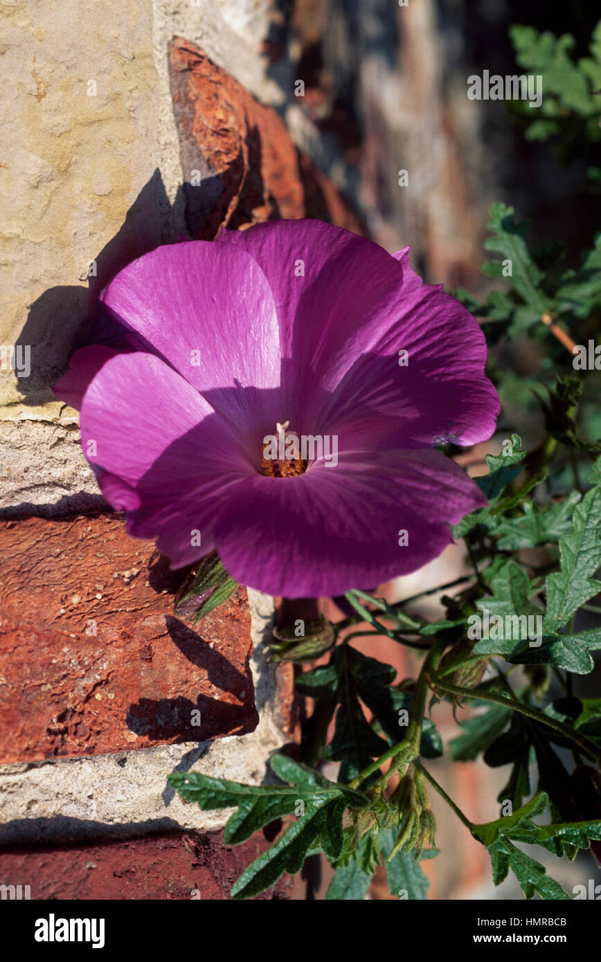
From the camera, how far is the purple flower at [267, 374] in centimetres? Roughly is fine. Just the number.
19

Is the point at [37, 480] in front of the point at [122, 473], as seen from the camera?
no

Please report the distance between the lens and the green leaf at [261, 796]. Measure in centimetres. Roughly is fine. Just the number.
18

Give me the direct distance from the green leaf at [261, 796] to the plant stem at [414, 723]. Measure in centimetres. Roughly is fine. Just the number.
3

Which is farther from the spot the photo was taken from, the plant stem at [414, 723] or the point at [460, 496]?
plant stem at [414, 723]

